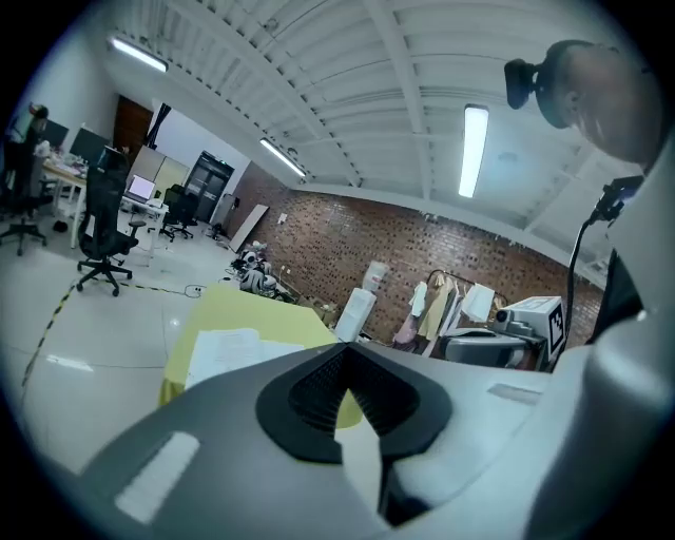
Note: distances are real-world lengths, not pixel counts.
- How far from the spot at <487, 223> is the spot at <226, 141>? A rough figure will do.
- 5.3 meters
- How far from the spot at <324, 166> is the spot at <336, 177>? A rough figure will do.
- 0.4 meters
- How far from the spot at <454, 238> is the spot at <239, 320>? A rough figure will do.
- 2.7 meters
- Estimate depth: the spot at <454, 238>. A rough figure will do.
- 2.1 meters
- What's the depth of the spot at <230, 259> in this frame? A rough figure will do.
- 3.5 meters
- Guess how far the spot at <324, 166> is from the lens. A rough figure will do.
- 3.3 meters
- I want to know how far the spot at <487, 223> is from the camera. A rough figure will do.
- 1.9 meters
- Estimate the camera's range to the spot at <226, 141>. A rough figure will do.
- 2.6 meters
